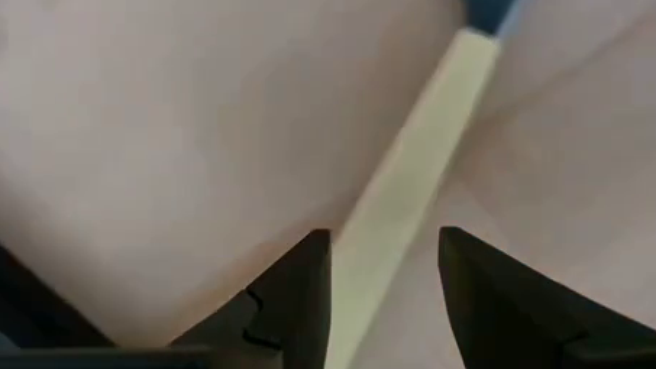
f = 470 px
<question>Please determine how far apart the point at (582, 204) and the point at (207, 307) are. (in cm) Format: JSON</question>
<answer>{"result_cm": 10.8}</answer>
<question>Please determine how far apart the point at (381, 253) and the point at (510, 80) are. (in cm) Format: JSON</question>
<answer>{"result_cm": 5.6}</answer>
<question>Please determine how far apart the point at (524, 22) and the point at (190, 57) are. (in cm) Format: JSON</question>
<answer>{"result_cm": 7.8}</answer>
